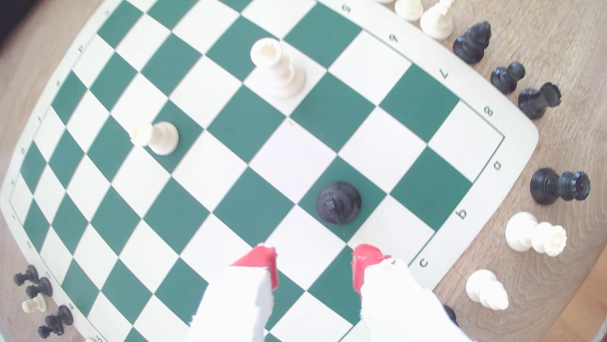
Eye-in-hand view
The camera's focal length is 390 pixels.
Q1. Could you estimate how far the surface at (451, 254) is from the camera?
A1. Around 21.5 cm.

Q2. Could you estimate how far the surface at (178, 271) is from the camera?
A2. Around 23.1 cm.

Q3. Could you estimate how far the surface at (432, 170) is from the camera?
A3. Around 22.0 cm.

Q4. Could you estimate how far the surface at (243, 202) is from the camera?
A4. Around 23.0 cm.

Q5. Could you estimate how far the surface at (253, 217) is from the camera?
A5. Around 22.9 cm.

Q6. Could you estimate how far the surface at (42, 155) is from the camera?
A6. Around 25.3 cm.

